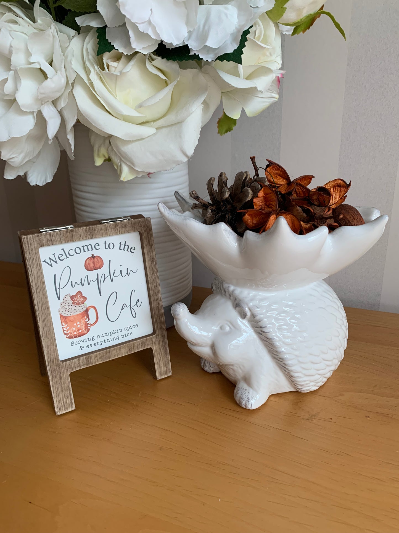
lens-to-wooden easel sign at pixel (93, 298) distance:
434 mm
the white ribbed ceramic vase at pixel (135, 201) → the dried seed pod at pixel (347, 216) length:
178 mm
the pine cone at pixel (227, 200) distance to camera:
426 mm
camera proximity the white ceramic hedgehog dish at pixel (269, 301) vs the white ribbed ceramic vase at pixel (135, 201):
the white ceramic hedgehog dish
the pine cone at pixel (227, 200) / the surface at (102, 87) distance:
124 mm
the dried seed pod at pixel (347, 216) camera distance:
410 mm
camera depth of the surface at (139, 265):
449 mm
the surface at (383, 357) range from camera:
481 mm
